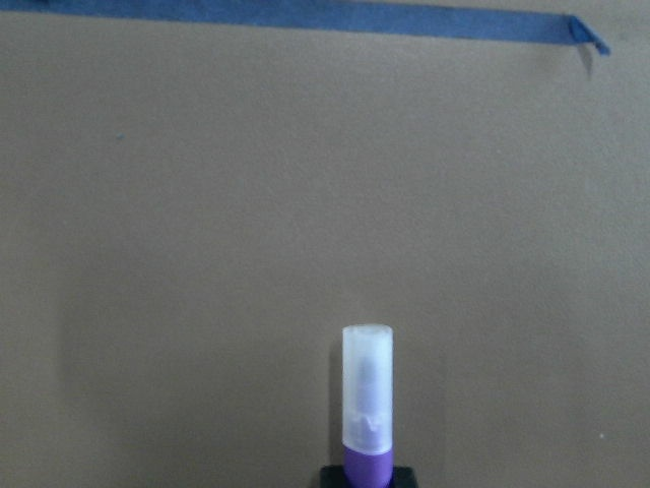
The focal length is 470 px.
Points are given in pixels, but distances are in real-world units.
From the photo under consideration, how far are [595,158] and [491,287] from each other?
58 mm

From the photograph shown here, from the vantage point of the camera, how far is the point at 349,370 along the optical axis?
0.137 meters

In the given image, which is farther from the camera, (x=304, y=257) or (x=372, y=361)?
(x=304, y=257)

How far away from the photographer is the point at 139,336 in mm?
158

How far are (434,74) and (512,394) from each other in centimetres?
11.4

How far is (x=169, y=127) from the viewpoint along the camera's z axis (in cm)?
15.5

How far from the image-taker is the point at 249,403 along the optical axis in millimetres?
160

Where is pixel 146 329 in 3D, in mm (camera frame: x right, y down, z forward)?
(-60, 30, 158)

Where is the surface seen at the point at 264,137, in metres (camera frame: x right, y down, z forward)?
(-0.020, -0.035, 0.157)

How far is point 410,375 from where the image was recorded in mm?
162

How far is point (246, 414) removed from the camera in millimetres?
160

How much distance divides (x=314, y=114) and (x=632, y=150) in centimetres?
11.1

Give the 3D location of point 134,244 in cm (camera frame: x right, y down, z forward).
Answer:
(-6.4, 0.1, 15.6)

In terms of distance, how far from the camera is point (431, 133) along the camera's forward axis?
0.523 ft

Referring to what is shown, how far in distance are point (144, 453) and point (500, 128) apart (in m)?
0.164

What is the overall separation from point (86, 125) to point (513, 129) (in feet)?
0.470

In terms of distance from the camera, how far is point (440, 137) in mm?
159

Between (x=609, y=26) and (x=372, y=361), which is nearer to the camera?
(x=372, y=361)

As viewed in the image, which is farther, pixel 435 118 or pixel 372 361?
pixel 435 118

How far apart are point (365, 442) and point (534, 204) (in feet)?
0.318

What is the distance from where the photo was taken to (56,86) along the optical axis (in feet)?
0.503
